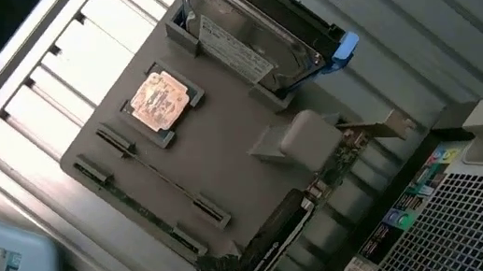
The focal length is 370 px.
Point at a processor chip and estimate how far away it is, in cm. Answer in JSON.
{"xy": [156, 99], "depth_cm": 33.3}
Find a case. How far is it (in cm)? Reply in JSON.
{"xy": [443, 263], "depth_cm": 25.2}
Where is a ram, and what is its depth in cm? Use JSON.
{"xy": [164, 177], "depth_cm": 34.6}
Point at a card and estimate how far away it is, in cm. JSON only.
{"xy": [280, 221], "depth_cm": 28.8}
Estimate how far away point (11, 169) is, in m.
0.354
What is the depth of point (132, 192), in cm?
34.7
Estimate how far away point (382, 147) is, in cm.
36.1
